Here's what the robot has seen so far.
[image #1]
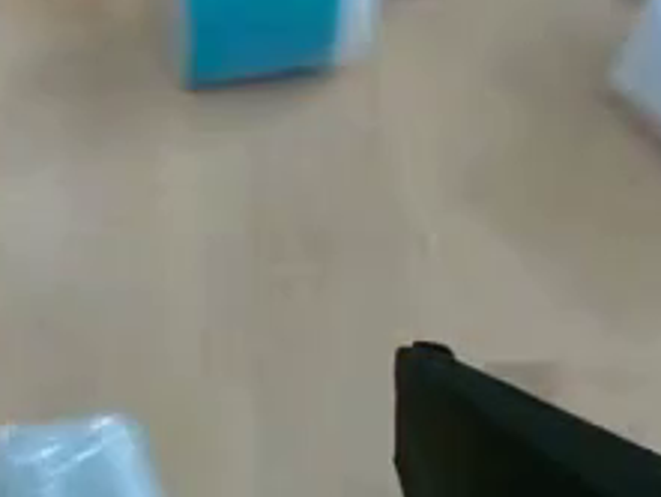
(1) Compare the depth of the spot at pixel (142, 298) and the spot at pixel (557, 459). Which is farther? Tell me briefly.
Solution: The spot at pixel (142, 298).
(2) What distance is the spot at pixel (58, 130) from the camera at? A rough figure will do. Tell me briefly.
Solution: Depth: 18 centimeters.
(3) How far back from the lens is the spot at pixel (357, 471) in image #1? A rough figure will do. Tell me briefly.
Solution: Roughly 15 centimeters from the viewpoint.
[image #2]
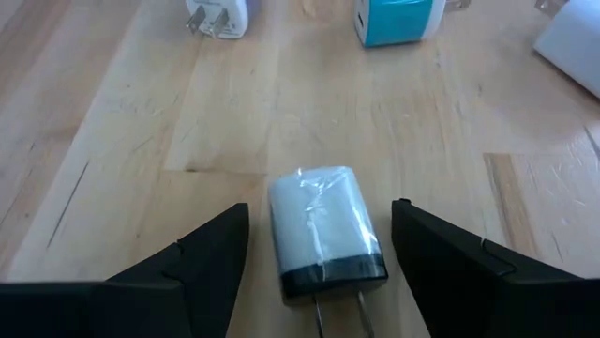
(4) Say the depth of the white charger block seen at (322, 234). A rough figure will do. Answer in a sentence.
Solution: It's about 8 centimeters away.
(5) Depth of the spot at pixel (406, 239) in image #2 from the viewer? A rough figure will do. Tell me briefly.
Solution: 9 centimeters from the camera.
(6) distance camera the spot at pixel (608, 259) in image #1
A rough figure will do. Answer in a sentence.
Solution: The camera is 18 centimeters from the spot at pixel (608, 259) in image #1.
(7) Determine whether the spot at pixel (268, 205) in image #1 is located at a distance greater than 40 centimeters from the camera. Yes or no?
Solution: no
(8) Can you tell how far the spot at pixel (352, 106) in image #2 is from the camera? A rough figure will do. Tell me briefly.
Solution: Estimated at 14 centimeters.
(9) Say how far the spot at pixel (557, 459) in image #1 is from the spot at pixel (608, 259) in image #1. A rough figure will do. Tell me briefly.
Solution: roughly 10 centimeters
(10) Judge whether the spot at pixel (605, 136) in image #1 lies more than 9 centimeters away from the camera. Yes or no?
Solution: yes
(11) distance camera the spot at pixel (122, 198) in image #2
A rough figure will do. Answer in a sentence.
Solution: Its depth is about 12 centimeters.
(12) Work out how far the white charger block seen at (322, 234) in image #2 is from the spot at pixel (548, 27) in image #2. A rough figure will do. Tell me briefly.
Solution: 14 centimeters or so.
